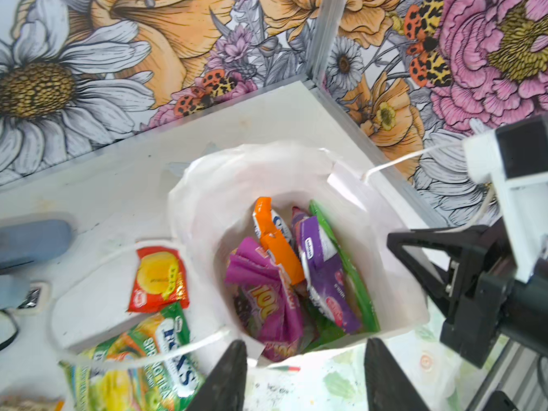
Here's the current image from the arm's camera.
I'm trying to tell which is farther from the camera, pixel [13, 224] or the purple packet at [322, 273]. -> pixel [13, 224]
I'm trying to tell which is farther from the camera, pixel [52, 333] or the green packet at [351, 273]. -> pixel [52, 333]
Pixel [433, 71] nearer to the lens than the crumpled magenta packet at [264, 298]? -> No.
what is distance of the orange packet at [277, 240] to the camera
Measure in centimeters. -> 36.4
